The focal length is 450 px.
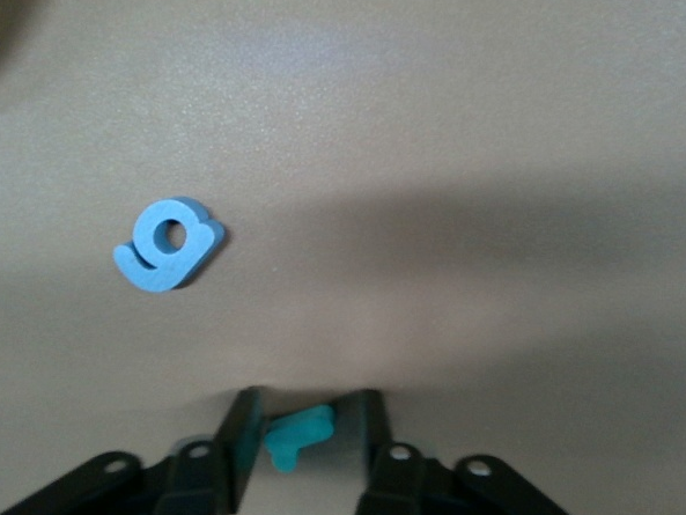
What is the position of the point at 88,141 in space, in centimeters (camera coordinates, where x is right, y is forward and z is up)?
(-8.4, 14.7, 3.8)

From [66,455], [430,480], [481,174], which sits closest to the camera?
[430,480]

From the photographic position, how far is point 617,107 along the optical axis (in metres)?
0.132

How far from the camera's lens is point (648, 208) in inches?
5.38

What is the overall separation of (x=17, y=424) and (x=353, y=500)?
0.131 metres

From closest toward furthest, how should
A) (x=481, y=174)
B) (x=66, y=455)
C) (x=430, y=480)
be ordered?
(x=430, y=480) → (x=481, y=174) → (x=66, y=455)

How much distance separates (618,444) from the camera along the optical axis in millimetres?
152

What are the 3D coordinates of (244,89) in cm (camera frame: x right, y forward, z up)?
(-3.1, 14.0, 5.3)

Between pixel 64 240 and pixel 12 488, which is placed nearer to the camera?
pixel 64 240

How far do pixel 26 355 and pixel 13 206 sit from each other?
5.5 centimetres

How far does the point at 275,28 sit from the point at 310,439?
0.133m

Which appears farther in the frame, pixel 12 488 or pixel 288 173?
pixel 12 488

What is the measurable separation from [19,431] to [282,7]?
0.181 m

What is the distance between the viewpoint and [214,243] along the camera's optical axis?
0.144 m

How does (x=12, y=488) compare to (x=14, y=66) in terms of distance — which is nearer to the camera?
(x=14, y=66)

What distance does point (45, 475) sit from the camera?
0.173 metres

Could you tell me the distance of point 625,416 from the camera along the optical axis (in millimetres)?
149

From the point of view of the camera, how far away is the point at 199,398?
0.161 meters

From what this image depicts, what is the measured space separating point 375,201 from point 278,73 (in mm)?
50

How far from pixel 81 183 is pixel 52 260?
3.0 cm

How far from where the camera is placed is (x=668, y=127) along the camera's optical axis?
0.132m

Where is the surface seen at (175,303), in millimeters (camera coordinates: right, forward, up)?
(-58, 155, -16)

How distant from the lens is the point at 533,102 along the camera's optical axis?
0.134 meters
